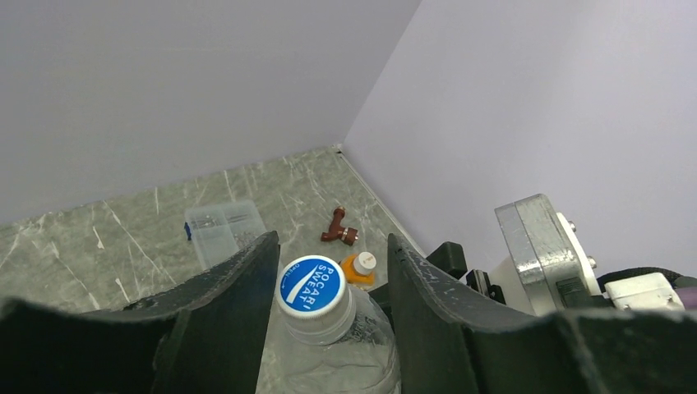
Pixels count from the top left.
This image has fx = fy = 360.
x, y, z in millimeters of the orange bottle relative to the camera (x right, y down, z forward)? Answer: (18, 97, 524)
